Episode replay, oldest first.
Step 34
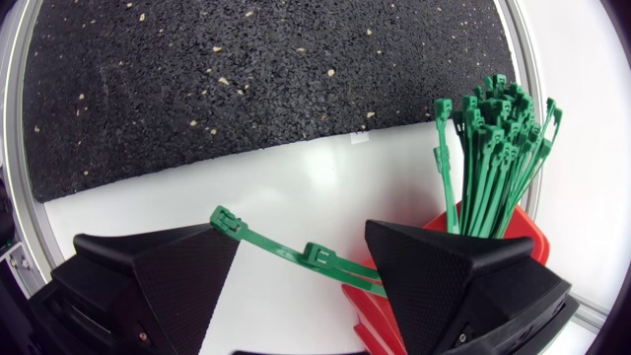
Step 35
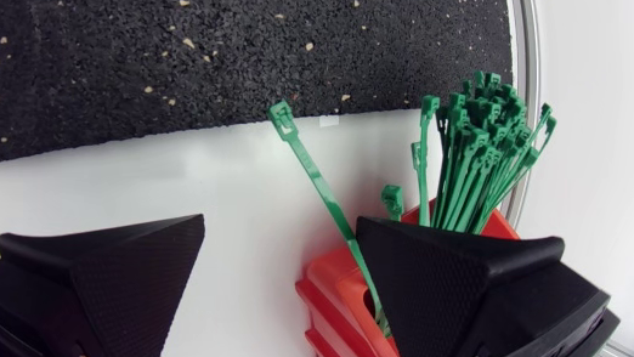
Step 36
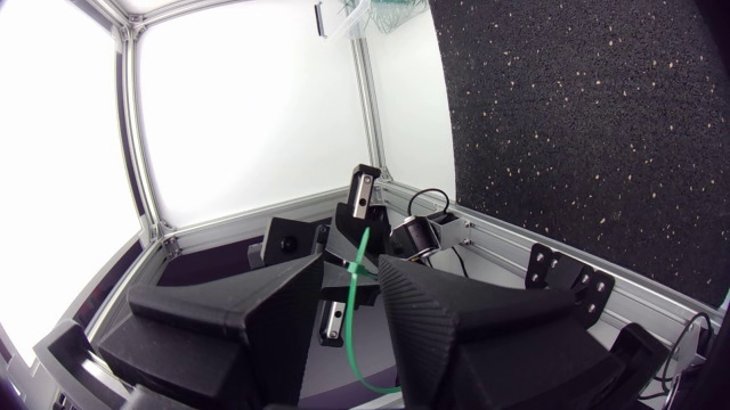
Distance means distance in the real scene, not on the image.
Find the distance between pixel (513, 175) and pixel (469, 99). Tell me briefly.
Around 16.2 centimeters, point to point.

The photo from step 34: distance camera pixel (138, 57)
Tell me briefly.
About 9.4 centimeters from the camera.

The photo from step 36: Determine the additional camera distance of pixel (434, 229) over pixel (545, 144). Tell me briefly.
Just about 19.8 centimeters.

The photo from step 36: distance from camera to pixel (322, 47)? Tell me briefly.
I'd say 73.6 centimeters.

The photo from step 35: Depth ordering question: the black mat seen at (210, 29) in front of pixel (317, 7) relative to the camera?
Yes.

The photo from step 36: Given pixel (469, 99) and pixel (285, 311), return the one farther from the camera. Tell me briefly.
Pixel (469, 99) is the more distant one.

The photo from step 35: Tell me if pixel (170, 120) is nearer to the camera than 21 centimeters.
Yes.

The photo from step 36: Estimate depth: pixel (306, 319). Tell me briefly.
7.8 centimeters.

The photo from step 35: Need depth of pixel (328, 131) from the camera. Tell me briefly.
Roughly 17.5 centimeters from the viewpoint.

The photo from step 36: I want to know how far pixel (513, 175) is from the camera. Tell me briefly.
Its depth is about 37.6 centimeters.

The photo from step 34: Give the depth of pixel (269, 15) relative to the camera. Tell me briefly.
Pixel (269, 15) sits about 11.4 centimeters away.

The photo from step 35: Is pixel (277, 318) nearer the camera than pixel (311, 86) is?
No.

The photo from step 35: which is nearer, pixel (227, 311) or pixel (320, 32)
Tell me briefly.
Pixel (320, 32) is nearer the lens.

